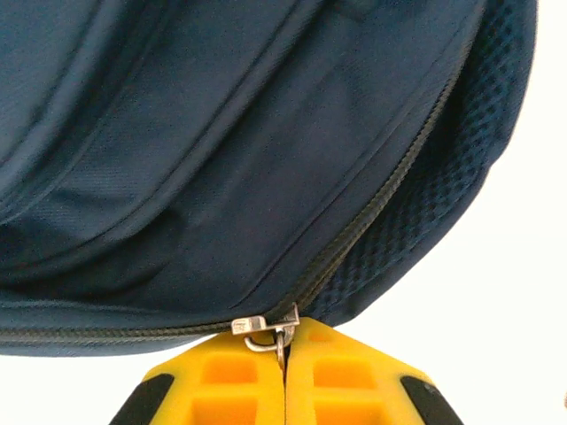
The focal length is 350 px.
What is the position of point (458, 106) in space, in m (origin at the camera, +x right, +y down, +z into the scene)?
(0.060, -0.036, 0.118)

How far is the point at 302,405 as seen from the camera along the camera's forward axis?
0.055 meters

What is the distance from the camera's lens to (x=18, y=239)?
3.81 inches

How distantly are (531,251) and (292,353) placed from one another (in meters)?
0.149

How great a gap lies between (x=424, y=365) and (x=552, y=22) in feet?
0.548

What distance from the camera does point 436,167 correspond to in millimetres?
118

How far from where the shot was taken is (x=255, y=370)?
0.230 ft

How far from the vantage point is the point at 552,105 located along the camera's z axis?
0.522 ft

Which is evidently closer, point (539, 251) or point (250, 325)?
point (250, 325)

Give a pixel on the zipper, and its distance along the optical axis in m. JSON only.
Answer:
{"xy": [369, 212], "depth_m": 0.092}

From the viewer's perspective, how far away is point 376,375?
0.208 ft

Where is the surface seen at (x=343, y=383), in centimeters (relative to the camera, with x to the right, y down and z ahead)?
(1.2, 3.4, 6.9)

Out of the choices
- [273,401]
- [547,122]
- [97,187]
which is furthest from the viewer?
[547,122]

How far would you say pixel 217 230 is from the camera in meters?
0.105

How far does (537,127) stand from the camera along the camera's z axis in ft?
0.522

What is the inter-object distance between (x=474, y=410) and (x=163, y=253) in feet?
0.543

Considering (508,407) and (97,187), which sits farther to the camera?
(508,407)

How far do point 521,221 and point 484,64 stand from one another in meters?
0.085
